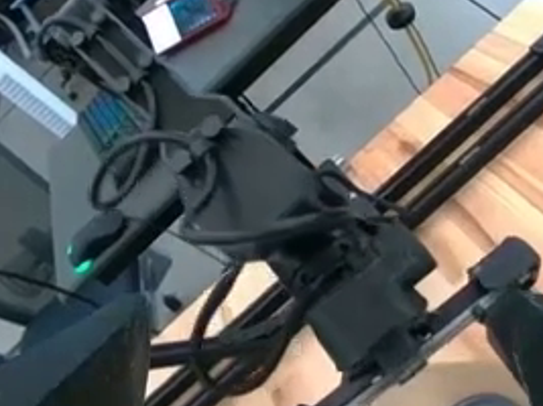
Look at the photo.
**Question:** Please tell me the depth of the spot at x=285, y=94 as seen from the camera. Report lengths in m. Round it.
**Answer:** Roughly 2.99 m.

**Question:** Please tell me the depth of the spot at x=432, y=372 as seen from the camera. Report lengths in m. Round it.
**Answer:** Roughly 0.45 m.

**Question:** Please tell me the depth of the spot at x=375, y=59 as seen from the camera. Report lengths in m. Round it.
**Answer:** Roughly 2.69 m.

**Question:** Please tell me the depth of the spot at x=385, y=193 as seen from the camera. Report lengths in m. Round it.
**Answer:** Roughly 0.79 m.

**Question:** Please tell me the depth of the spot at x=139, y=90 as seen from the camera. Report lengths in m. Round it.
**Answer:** Roughly 0.48 m.

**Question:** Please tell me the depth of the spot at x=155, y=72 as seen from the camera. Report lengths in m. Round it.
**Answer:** Roughly 0.48 m.

